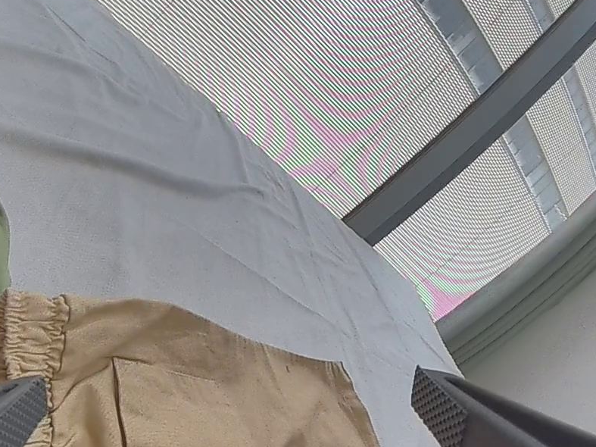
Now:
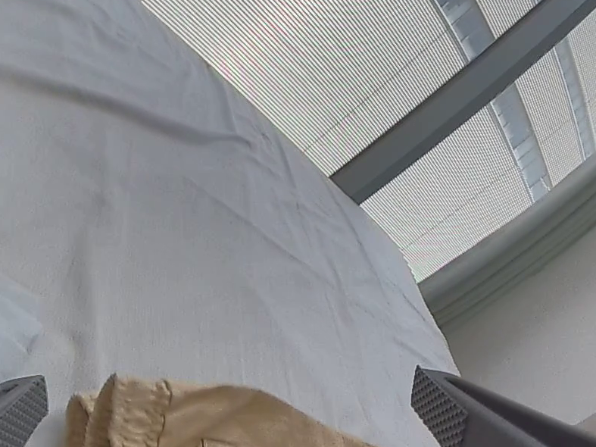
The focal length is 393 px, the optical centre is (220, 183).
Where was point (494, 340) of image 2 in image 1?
[516, 374]
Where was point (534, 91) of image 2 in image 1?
[544, 118]
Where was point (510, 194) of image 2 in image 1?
[525, 222]
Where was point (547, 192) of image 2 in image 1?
[564, 220]
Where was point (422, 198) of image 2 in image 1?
[437, 233]
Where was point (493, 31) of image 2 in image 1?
[499, 60]
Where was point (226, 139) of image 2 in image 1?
[239, 188]
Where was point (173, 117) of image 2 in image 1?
[185, 171]
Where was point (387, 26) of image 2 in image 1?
[395, 64]
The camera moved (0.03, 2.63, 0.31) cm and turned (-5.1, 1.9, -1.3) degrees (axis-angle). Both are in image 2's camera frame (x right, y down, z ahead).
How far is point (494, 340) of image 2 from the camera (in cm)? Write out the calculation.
Match in image 1: (516, 374)
Lens distortion: too large to triangulate
Estimated depth ≈ 165.1 cm
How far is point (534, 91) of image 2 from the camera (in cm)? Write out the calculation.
Match in image 1: (544, 118)
Lens distortion: too large to triangulate
Estimated depth ≈ 128.0 cm
